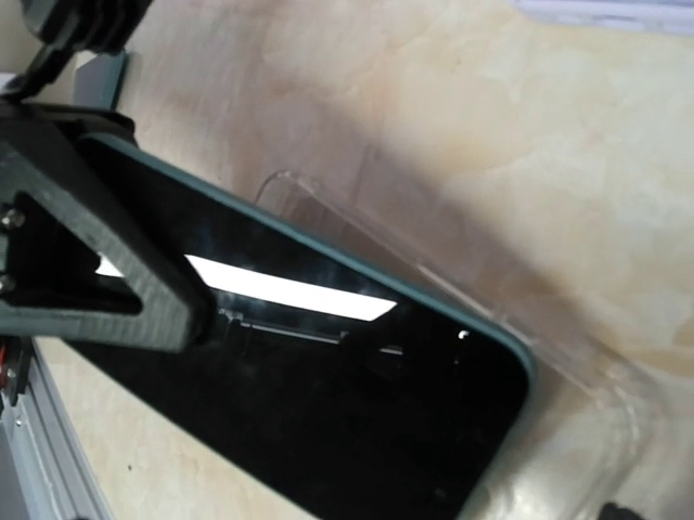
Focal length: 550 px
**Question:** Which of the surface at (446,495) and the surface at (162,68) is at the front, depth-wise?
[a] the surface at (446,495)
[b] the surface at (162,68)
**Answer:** a

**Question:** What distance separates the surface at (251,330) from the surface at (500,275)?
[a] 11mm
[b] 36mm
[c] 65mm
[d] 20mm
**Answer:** c

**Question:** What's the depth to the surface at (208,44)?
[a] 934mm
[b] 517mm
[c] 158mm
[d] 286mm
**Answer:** d

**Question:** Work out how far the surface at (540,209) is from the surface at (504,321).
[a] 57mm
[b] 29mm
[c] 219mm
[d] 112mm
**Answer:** b

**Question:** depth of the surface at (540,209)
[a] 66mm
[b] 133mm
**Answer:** b

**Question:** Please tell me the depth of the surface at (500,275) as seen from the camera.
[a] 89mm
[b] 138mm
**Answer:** b

